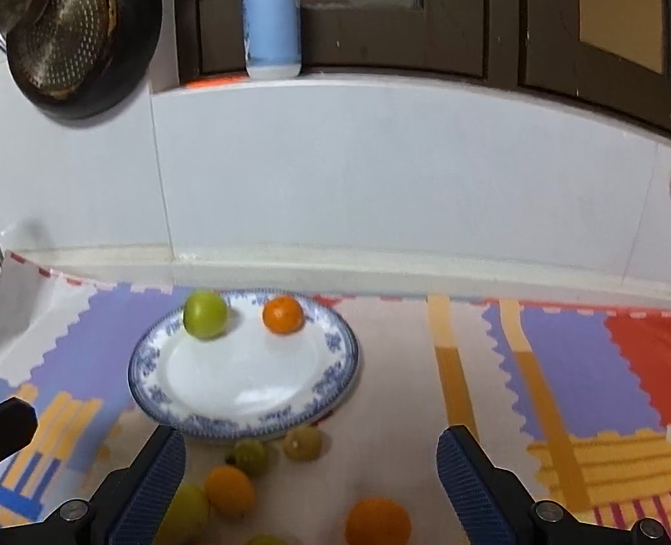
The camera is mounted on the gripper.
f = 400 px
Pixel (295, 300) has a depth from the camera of 15.9 inches.
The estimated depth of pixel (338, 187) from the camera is 16.4 inches.
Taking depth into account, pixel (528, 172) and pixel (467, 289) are 6.0 inches apart.
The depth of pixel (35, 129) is 15.3 inches.
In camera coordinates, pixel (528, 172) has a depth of 15.3 inches.
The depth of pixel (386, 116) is 14.8 inches.
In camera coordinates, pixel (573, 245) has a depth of 16.5 inches.
